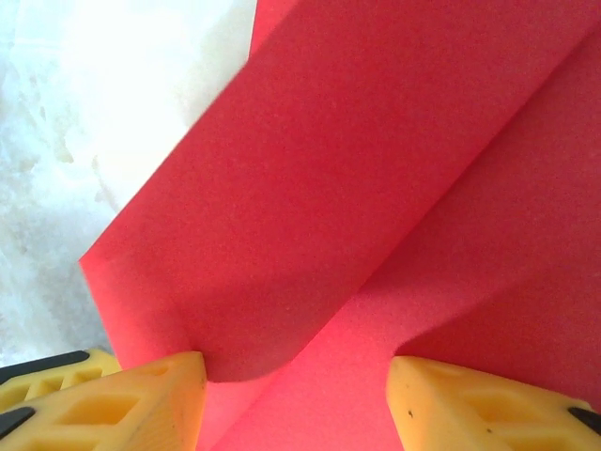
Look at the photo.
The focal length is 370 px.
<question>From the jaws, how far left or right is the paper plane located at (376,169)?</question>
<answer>1.4 cm right</answer>
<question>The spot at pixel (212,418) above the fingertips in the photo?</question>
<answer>no</answer>
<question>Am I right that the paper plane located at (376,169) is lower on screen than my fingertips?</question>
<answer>no</answer>
